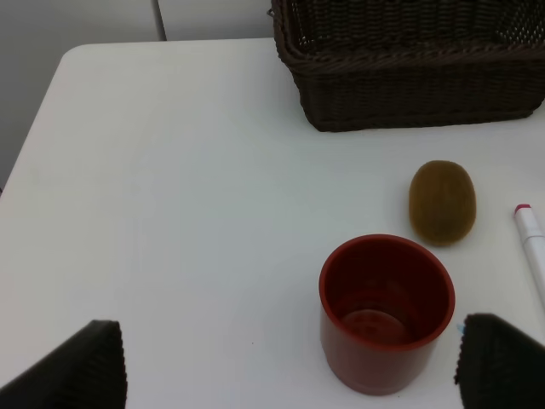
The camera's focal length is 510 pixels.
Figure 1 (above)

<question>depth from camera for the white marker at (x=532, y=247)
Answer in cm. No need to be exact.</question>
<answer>About 43 cm.</answer>
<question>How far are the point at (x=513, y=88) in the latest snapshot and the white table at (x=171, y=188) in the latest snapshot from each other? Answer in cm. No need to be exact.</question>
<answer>About 34 cm.</answer>
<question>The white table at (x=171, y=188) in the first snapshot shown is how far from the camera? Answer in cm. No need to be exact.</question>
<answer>About 51 cm.</answer>
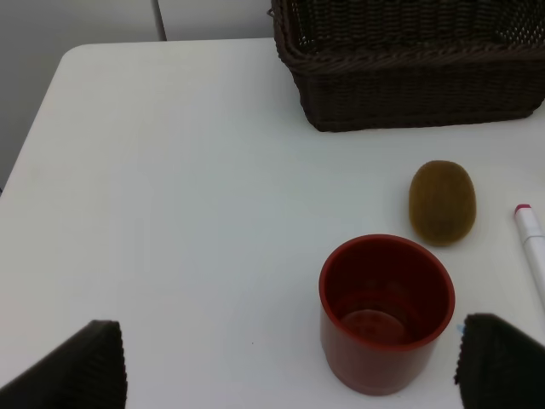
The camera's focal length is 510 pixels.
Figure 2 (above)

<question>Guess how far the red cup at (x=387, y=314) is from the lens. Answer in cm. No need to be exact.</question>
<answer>About 40 cm.</answer>
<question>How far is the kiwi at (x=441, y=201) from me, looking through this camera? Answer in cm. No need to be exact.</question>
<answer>About 44 cm.</answer>
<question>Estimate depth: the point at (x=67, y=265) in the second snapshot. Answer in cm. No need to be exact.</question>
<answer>About 45 cm.</answer>
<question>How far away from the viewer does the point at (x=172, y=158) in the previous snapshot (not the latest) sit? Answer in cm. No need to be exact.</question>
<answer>About 54 cm.</answer>
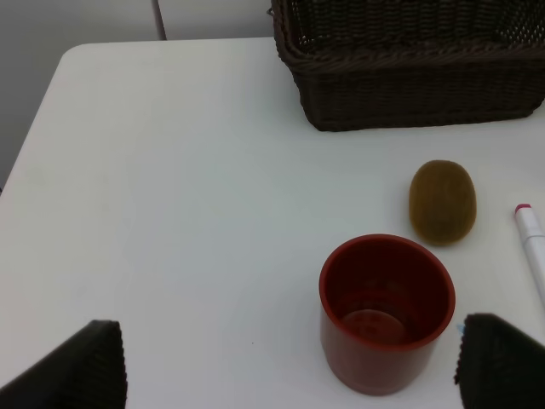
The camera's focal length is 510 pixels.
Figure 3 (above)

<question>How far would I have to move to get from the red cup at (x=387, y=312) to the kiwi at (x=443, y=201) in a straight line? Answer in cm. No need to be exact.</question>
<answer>About 11 cm.</answer>
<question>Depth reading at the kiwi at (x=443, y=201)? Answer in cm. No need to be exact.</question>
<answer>About 44 cm.</answer>
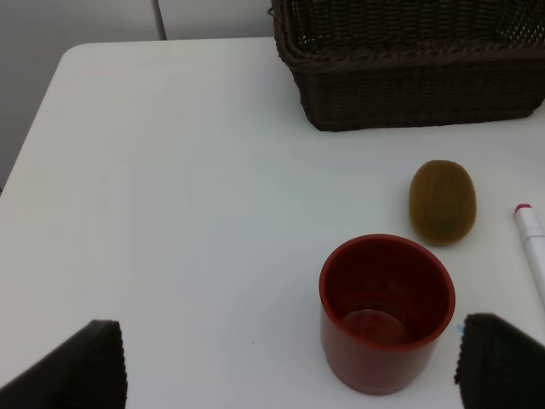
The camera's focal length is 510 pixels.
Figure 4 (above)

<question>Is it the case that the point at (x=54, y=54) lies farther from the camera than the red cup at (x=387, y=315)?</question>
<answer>Yes.</answer>
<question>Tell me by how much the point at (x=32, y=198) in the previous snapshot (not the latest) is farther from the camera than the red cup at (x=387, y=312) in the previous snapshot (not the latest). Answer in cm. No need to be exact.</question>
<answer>About 10 cm.</answer>
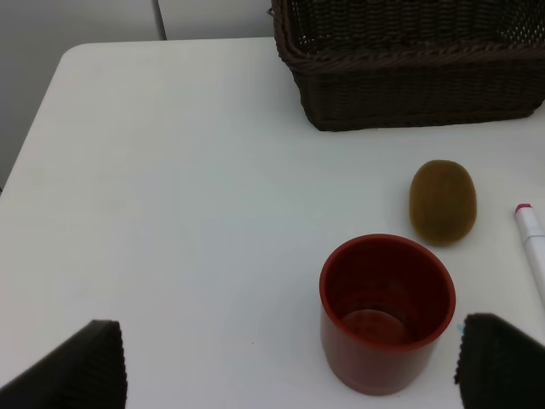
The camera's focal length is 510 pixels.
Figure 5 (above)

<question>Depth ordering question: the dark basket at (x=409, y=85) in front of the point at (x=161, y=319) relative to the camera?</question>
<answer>No.</answer>
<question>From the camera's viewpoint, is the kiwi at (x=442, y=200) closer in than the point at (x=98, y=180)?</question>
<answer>Yes.</answer>
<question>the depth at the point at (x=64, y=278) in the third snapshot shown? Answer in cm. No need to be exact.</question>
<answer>About 44 cm.</answer>
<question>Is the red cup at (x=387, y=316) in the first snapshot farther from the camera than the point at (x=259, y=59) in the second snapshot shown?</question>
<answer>No.</answer>
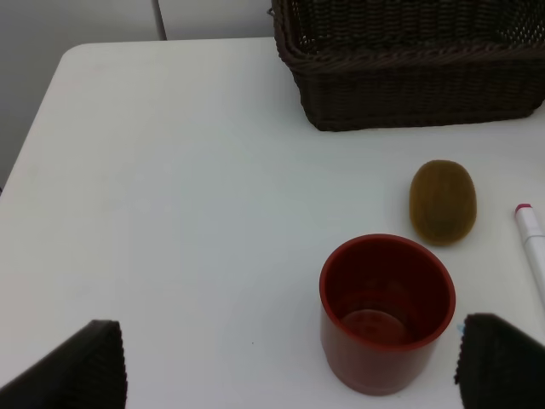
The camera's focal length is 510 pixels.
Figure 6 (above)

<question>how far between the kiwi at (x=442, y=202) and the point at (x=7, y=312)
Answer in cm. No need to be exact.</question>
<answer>About 37 cm.</answer>
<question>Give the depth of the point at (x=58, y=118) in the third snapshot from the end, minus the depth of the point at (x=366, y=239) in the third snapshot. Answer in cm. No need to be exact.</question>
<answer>22 cm.</answer>
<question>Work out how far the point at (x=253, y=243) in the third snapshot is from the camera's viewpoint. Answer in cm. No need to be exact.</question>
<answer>About 46 cm.</answer>
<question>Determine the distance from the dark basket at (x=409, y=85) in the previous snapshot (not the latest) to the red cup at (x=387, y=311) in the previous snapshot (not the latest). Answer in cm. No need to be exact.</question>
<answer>About 22 cm.</answer>
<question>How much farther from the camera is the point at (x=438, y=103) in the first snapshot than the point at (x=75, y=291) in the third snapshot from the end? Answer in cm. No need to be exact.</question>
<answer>8 cm.</answer>
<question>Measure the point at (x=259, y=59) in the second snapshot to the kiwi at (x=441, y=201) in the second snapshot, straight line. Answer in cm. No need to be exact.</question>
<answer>About 32 cm.</answer>
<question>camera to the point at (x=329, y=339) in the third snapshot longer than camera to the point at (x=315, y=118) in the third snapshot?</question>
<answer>No.</answer>
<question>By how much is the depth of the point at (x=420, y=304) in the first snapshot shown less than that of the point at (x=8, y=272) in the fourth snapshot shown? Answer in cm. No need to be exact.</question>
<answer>8 cm.</answer>
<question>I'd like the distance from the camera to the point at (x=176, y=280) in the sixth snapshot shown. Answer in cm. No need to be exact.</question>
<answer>About 44 cm.</answer>
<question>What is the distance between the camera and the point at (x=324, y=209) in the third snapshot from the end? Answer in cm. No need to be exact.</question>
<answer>About 49 cm.</answer>
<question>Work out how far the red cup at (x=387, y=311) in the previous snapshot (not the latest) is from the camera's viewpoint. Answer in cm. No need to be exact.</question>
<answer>About 40 cm.</answer>
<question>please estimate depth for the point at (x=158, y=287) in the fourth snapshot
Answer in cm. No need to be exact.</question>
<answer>About 44 cm.</answer>
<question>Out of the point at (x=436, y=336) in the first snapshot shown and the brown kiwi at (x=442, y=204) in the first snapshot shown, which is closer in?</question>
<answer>The point at (x=436, y=336) in the first snapshot shown.</answer>
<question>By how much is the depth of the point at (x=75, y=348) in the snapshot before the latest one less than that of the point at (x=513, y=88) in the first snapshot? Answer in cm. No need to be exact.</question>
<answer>39 cm.</answer>
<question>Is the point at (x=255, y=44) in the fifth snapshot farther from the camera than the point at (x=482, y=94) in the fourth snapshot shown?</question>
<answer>Yes.</answer>
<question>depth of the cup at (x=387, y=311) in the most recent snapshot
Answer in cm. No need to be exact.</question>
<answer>About 40 cm.</answer>
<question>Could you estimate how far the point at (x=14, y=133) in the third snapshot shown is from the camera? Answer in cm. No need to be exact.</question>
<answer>About 81 cm.</answer>
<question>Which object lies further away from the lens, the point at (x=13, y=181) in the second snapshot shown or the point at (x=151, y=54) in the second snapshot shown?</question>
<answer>The point at (x=151, y=54) in the second snapshot shown.</answer>
